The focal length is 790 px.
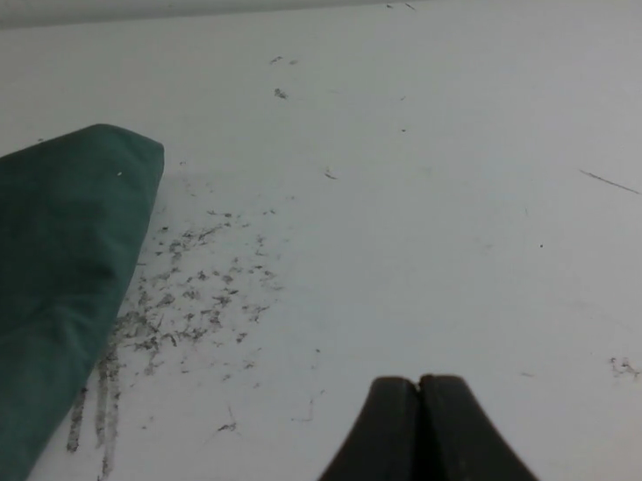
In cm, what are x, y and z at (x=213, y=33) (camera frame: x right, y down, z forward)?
(-9.3, -18.0, 70.0)

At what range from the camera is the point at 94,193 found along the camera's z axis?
15.43 inches

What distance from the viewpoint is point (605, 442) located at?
0.292m

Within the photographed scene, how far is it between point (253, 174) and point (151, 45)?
0.845 ft

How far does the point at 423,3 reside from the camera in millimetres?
723

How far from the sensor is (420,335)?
35.0 centimetres

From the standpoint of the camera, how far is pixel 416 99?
0.552 m

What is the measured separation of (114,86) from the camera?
618 mm

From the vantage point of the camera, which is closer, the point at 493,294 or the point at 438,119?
the point at 493,294

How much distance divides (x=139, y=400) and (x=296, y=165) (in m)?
0.198

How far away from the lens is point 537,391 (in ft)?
1.035

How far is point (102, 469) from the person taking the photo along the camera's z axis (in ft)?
1.021

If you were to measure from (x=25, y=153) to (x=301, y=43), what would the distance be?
31.0 cm

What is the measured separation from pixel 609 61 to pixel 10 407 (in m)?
0.459

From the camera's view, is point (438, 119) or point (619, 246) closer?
point (619, 246)

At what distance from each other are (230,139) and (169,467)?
268 mm

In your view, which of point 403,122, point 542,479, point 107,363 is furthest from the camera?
point 403,122

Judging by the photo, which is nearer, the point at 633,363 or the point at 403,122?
the point at 633,363

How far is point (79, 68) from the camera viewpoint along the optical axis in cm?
65.6

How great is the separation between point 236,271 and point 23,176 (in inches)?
4.34

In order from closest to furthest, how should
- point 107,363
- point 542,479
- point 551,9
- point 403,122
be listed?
point 542,479, point 107,363, point 403,122, point 551,9

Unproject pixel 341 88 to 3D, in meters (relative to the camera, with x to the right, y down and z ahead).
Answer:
(0.015, -0.111, 0.578)

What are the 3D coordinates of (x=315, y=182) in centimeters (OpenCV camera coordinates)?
(-0.3, -3.4, 47.1)
